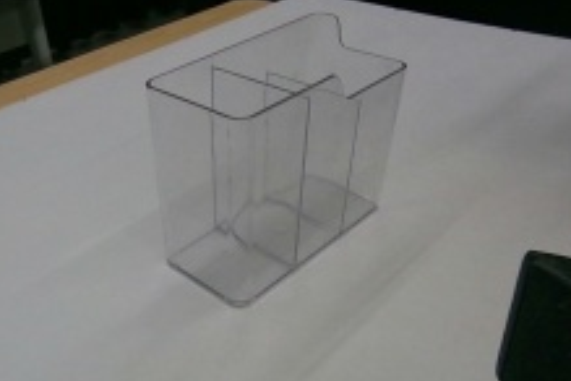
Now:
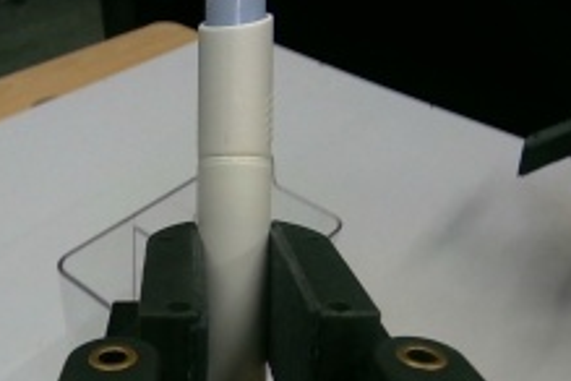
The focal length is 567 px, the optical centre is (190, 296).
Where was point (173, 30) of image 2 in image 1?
[252, 1]
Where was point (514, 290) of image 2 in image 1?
out of view
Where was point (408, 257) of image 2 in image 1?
[488, 144]
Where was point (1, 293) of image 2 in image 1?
[99, 186]
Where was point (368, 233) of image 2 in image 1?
[446, 129]
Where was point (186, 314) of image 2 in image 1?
moved
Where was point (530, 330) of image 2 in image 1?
out of view
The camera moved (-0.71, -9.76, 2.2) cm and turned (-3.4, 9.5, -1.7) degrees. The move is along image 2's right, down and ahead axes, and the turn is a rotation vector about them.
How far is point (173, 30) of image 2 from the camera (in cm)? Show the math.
In image 1: (252, 1)
Lens distortion: small
Corrected for the turn = (252, 1) rotated by (3.4, -9.5, 1.7) degrees = (168, -41)
Parallax in y = -41 − 30 = -71 px
Pixels from centre = -41 − 296 = -337 px
Depth = (focal length × move down − pixels from centre × move ahead) / parallax = (567 × (-9.76) − (-337) × 2.2) / (-71) = (-5533.92 − (-741.4)) / (-71) = -4792.52 / (-71) = 67.5 cm
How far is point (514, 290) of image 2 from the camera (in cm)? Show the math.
In image 1: out of view, so can't triangulate
Estimated depth ≈ 37.6 cm
